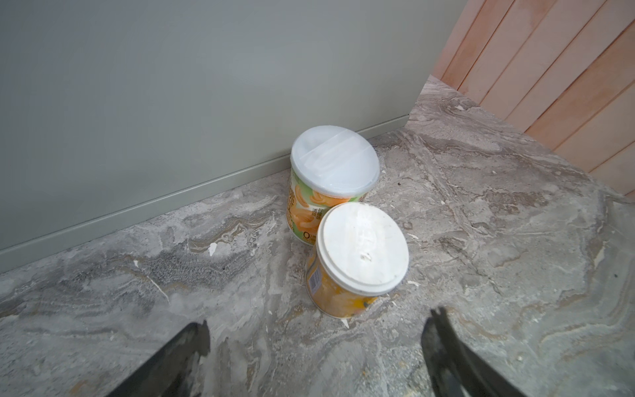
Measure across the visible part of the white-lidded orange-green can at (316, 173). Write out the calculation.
True size: about 6.0 cm
Endpoints: (292, 147), (344, 202)
Size in the image = sqrt((344 - 292)^2 + (202 - 147)^2) = 76 px
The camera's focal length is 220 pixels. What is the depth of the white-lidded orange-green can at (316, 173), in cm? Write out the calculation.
Depth = focal length * true size / size in the image = 220 * 6.0 / 76 = 17.4 cm
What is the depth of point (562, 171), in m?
0.40
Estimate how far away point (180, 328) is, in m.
0.17
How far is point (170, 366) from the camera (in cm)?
7.2
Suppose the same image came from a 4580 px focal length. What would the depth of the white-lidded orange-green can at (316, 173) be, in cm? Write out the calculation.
Depth = focal length * true size / size in the image = 4580 * 6.0 / 76 = 361.6 cm
